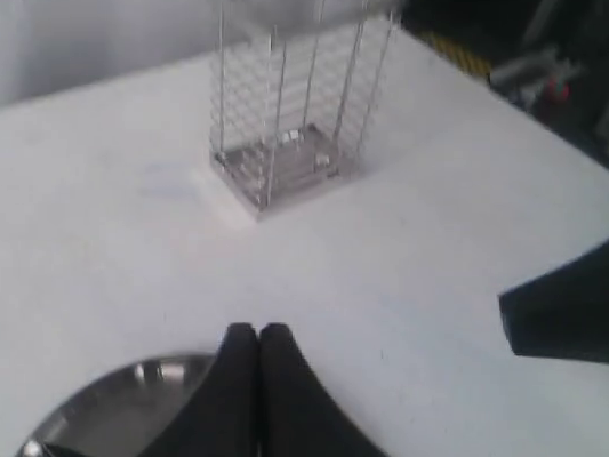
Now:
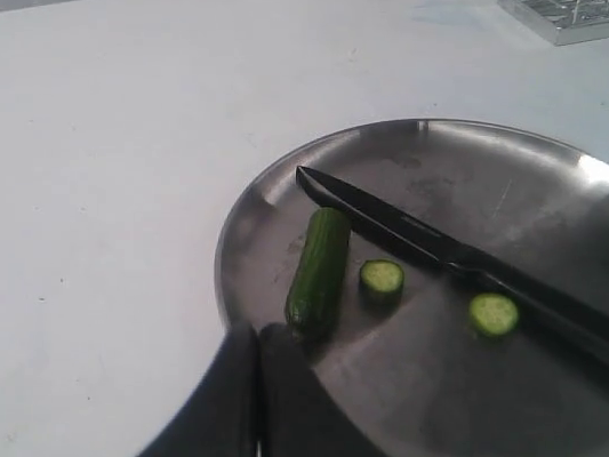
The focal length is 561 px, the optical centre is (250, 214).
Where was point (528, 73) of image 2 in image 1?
[238, 262]
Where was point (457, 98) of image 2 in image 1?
[184, 305]
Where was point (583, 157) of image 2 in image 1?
hidden
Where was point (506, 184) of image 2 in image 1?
hidden
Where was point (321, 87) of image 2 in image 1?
[61, 306]
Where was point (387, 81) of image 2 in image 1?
[123, 288]
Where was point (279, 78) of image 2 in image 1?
[16, 298]
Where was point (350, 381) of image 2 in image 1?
out of view
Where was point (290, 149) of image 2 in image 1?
[38, 408]
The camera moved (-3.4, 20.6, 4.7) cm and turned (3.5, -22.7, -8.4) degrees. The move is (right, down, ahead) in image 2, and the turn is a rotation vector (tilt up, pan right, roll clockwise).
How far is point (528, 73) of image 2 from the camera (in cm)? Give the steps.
Same point in image 1: (238, 262)
Lens distortion: small
Without the rotation = (238, 262) rotated by (-3.5, 22.7, 8.4) degrees = (460, 317)
Shift in y = 317 - 73 = 244 px
Pixels from centre = 317 - 214 = 103 px
Depth = (focal length × move down - pixels from centre × move ahead) / shift = (561 × 20.6 - 103 × 4.7) / 244 = (11556.6 - 484.1) / 244 = 11072.5 / 244 = 45.4 cm
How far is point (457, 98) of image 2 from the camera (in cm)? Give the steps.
Same point in image 1: (184, 305)
Lens distortion: small
Without the rotation = (184, 305) rotated by (-3.5, 22.7, 8.4) degrees = (394, 350)
Shift in y = 350 - 98 = 252 px
Pixels from centre = 350 - 214 = 136 px
Depth = (focal length × move down - pixels from centre × move ahead) / shift = (561 × 20.6 - 136 × 4.7) / 252 = (11556.6 - 639.2) / 252 = 10917.4 / 252 = 43.3 cm
